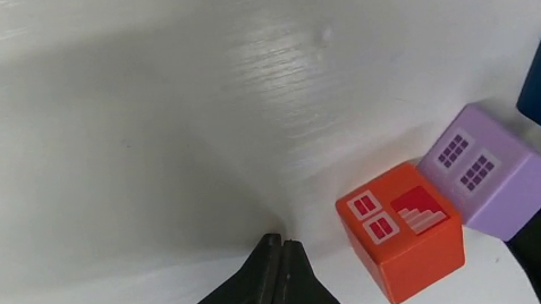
the red-orange block at (402, 226) depth value - 13.6 centimeters
object width the purple block at (499, 182) - 2.7 centimeters
true length of the purple block at (499, 182) - 4.0 centimeters
the purple block at (499, 182) camera depth - 13.4 centimeters
